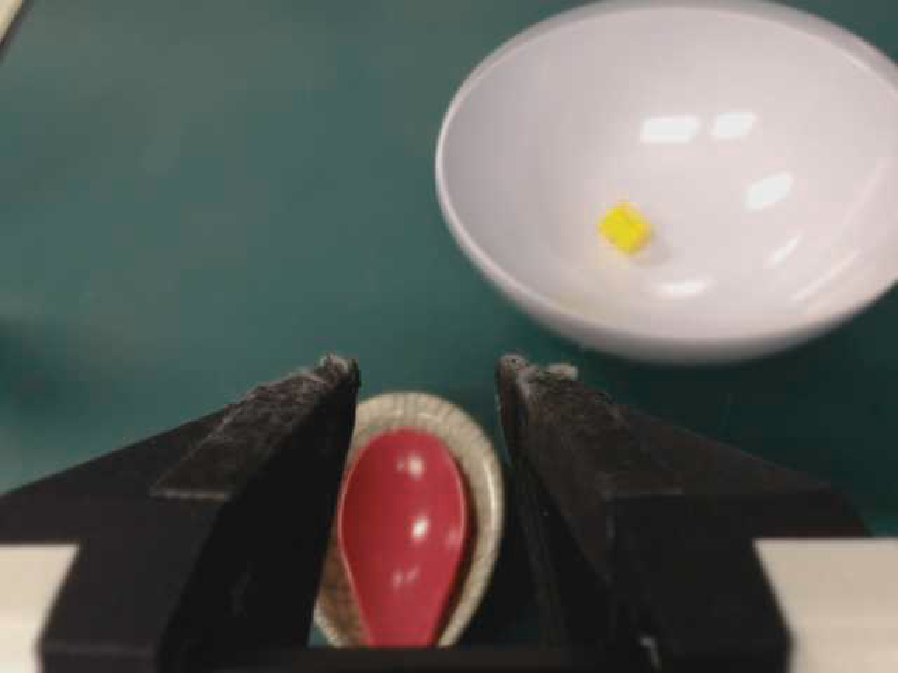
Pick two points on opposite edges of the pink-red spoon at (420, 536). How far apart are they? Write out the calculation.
Actual span ≈ 3.7 cm
Endpoints: (340, 542), (467, 534)
Span in pixels = √((467 - 340)² + (542 - 534)²) = 127 px
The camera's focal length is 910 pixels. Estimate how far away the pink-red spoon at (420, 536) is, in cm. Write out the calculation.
Distance from the camera = focal length × actual span / span in pixels = 910 × 3.7 / 127 = 26.5 cm
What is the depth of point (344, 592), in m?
0.267
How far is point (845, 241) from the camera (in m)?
0.304
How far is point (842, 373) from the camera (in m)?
0.310
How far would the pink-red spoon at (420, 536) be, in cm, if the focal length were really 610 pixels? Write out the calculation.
Distance from the camera = focal length × actual span / span in pixels = 610 × 3.7 / 127 = 17.8 cm
